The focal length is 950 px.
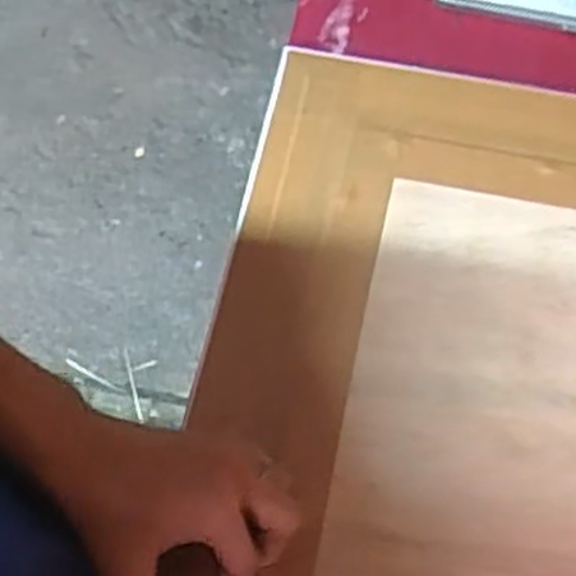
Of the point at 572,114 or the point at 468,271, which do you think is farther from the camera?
the point at 572,114

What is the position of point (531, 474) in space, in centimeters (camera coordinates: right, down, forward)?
(13.0, 9.9, 50.5)

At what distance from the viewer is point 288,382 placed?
51.7 centimetres

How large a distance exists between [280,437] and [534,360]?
0.498 feet

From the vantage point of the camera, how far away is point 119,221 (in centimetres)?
151.5

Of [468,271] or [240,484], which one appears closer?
[240,484]

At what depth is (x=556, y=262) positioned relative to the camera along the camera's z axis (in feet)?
1.83

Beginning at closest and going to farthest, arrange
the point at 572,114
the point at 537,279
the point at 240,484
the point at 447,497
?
the point at 240,484, the point at 447,497, the point at 537,279, the point at 572,114

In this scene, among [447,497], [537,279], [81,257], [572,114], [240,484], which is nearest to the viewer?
[240,484]

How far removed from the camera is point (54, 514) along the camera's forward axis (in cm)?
40.8

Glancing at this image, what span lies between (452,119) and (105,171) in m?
1.04

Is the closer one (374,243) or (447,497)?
(447,497)

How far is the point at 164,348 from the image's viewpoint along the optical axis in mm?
1439

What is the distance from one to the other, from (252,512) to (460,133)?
282 mm

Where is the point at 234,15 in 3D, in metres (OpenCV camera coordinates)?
(-0.094, -0.470, 1.684)

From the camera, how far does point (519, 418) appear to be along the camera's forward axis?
519 millimetres

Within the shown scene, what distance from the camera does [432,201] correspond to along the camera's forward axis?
580 millimetres

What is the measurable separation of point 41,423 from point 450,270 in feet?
0.84

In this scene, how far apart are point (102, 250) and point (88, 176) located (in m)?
0.14

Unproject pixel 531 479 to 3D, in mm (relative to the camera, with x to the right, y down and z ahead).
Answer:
(129, 102, 504)

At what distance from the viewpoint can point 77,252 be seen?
149.4cm

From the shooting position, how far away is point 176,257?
58.50 inches

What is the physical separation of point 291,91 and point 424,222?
0.12 metres
